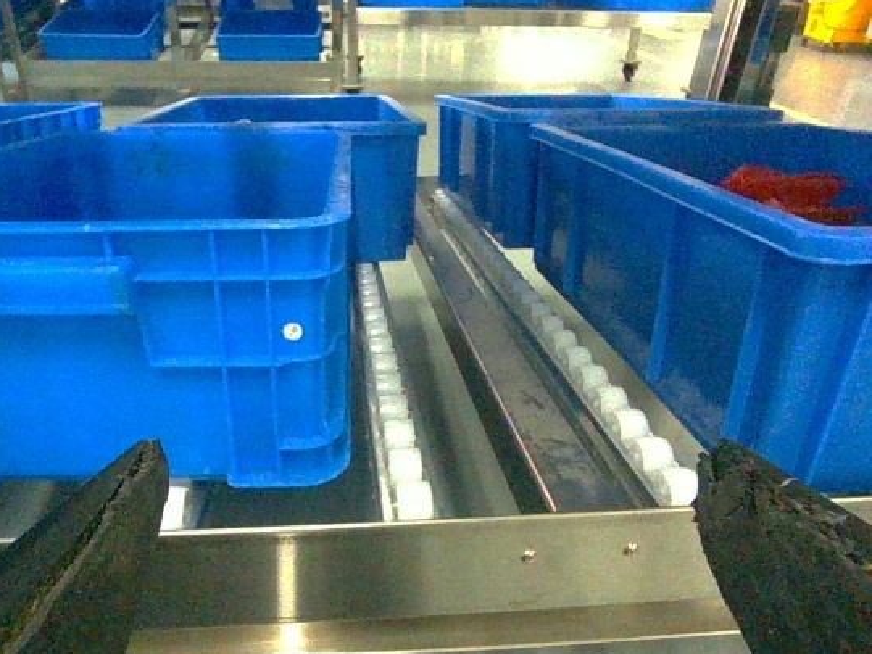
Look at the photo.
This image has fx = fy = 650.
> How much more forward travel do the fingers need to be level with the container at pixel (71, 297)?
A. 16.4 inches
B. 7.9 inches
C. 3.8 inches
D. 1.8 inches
B
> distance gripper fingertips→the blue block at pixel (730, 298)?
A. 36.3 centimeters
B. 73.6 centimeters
A
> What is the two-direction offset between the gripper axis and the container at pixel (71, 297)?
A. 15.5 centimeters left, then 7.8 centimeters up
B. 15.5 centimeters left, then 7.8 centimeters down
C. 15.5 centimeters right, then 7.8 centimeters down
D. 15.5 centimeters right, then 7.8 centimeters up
B
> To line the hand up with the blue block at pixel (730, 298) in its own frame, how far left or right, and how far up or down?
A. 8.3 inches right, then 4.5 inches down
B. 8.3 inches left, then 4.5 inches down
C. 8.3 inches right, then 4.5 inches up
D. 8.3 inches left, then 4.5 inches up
A
